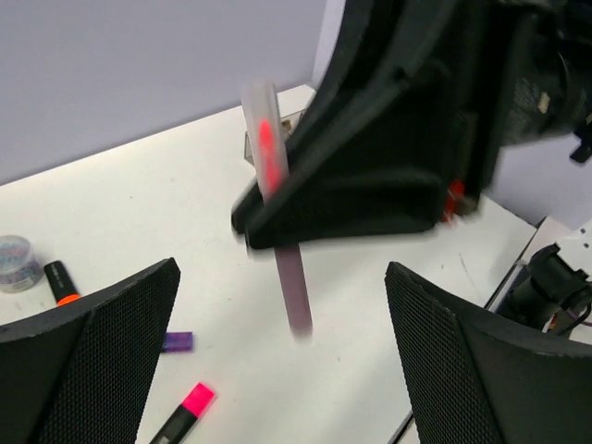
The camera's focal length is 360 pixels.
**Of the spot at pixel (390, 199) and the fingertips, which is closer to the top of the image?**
The spot at pixel (390, 199).

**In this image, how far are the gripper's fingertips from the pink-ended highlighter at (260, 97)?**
6.8cm.

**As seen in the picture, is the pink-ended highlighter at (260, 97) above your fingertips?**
Yes.

